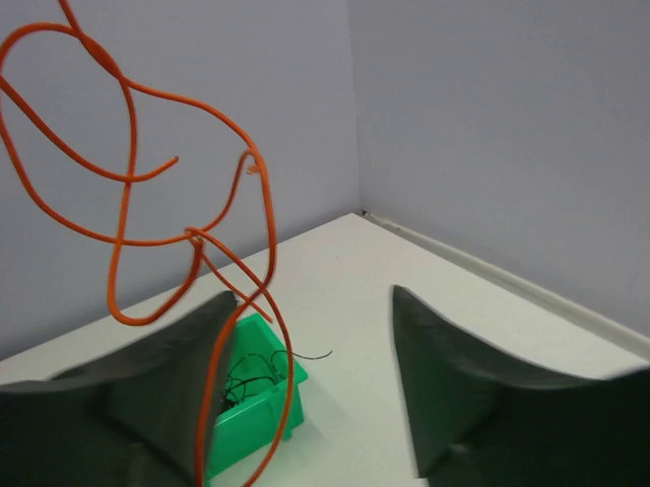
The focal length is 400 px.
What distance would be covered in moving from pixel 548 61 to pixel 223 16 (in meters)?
0.450

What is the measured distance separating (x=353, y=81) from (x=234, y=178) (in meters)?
0.301

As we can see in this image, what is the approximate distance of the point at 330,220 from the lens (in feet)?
2.825

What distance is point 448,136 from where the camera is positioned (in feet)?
2.078

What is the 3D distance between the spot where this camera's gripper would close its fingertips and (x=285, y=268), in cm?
55.9

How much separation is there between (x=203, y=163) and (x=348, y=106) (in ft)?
1.007

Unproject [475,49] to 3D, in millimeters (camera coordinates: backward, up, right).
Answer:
(-537, 266, 201)

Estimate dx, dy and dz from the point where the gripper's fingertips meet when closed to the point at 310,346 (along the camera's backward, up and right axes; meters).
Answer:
(-0.386, -0.114, -0.017)

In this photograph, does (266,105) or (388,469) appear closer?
(388,469)

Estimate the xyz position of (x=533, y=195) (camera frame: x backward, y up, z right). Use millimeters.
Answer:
(-554, 71, 287)

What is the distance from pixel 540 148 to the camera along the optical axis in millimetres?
519

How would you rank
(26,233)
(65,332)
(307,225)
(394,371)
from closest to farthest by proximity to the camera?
(394,371) → (26,233) → (65,332) → (307,225)

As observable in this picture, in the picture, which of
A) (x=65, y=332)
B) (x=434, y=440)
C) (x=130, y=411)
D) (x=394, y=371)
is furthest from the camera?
(x=65, y=332)

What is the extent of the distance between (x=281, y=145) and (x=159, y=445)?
683 mm

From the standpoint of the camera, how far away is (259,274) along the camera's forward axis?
2.289 ft

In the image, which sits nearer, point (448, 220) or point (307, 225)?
point (448, 220)

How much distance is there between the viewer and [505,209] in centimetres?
60.2

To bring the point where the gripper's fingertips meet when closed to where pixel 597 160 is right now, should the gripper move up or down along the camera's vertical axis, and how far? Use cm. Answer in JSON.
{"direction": "up", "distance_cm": 12.0}

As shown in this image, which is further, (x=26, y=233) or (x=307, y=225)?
(x=307, y=225)

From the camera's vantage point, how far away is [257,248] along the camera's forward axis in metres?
0.776

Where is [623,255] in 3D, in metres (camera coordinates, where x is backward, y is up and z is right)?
(-0.486, -0.011, 0.363)

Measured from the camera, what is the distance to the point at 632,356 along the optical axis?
464 mm

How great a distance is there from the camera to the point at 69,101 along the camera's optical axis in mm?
520

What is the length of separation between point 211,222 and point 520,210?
49.7cm

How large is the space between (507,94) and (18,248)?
69.4 cm

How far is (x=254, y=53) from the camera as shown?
2.090 feet

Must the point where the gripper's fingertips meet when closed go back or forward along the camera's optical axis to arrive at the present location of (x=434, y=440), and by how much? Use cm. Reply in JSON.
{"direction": "back", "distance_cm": 5.5}
